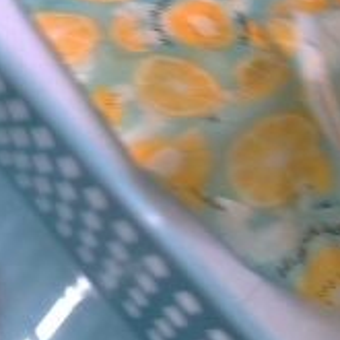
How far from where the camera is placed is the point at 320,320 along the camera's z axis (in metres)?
0.213

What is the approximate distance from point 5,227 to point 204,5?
200 mm

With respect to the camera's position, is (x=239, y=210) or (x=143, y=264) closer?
(x=143, y=264)

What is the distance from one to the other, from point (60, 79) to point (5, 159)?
7.5cm

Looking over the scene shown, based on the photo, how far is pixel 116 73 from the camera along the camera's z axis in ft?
0.855

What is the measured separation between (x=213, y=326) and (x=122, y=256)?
42 millimetres

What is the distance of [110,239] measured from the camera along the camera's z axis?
156mm

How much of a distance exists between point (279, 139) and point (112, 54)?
110 mm

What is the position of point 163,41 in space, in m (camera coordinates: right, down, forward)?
(-0.004, -0.079, 0.283)

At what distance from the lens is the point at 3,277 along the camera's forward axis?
0.193 metres

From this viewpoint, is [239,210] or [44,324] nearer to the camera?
[44,324]

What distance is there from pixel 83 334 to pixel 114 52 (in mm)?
162

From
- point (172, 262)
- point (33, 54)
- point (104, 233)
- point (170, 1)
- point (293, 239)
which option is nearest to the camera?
point (172, 262)

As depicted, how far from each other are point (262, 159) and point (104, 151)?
8.3 centimetres

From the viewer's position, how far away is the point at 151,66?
26.9 centimetres

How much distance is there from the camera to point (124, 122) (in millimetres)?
244

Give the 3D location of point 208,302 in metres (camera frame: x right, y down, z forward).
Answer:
(0.011, 0.037, 0.125)

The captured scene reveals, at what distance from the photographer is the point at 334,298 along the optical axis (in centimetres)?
19.7

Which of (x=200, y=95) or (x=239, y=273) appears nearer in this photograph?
(x=239, y=273)

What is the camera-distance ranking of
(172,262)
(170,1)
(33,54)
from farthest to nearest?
(170,1) → (33,54) → (172,262)

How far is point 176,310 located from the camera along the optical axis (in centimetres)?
14.4

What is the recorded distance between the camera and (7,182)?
8.51 inches

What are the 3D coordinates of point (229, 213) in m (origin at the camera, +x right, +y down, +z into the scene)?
(0.030, 0.022, 0.222)
